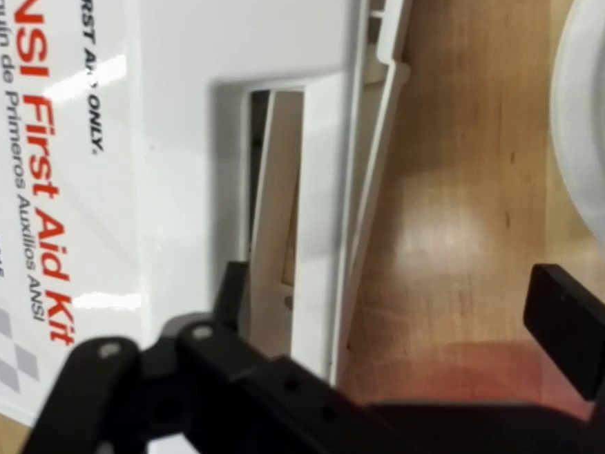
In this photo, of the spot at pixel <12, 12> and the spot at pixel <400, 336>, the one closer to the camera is the spot at pixel <12, 12>.
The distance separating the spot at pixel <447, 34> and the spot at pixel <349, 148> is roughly 2.5 in.
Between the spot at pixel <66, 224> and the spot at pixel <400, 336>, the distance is 5.8 in.
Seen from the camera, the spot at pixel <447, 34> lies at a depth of 7.4 in.
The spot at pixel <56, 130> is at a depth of 7.4 in.
